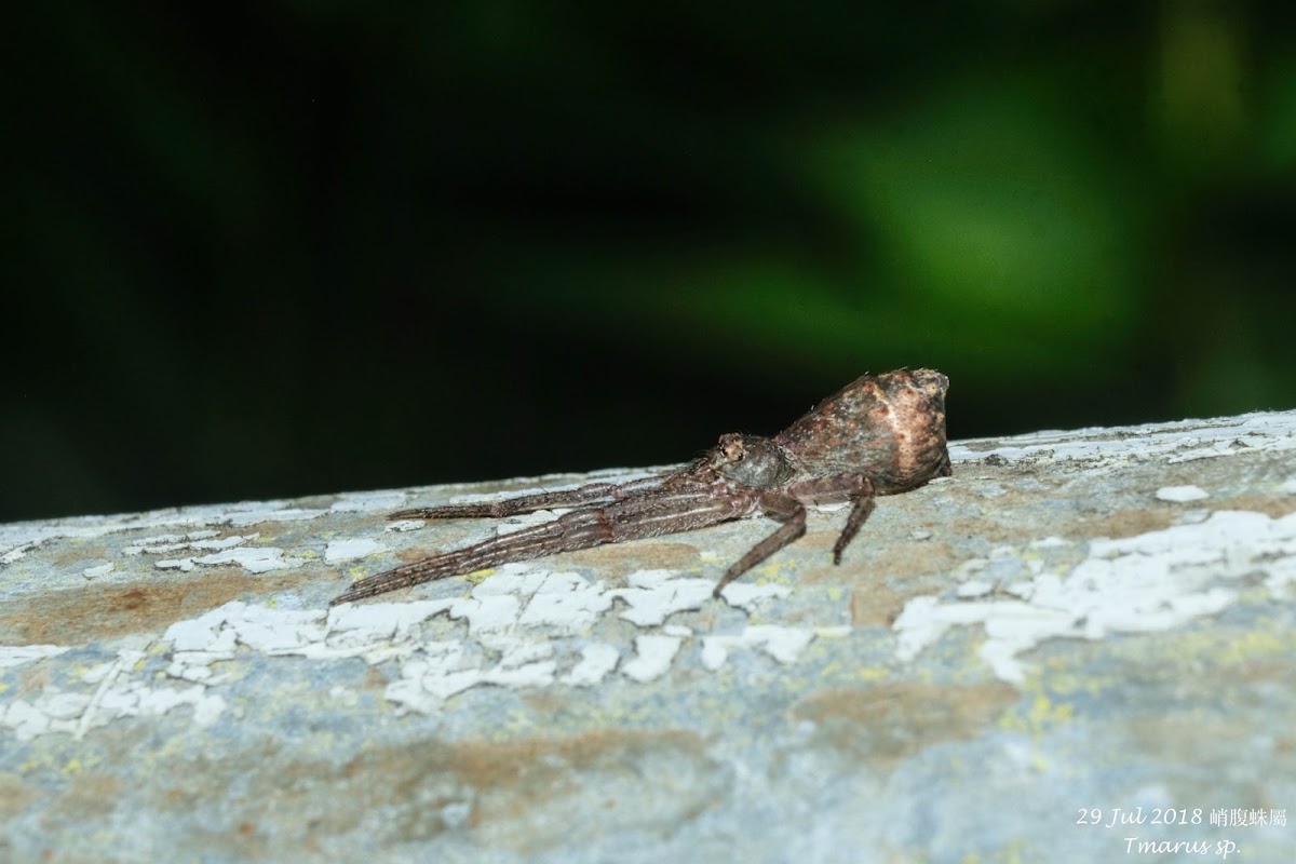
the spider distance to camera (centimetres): 4
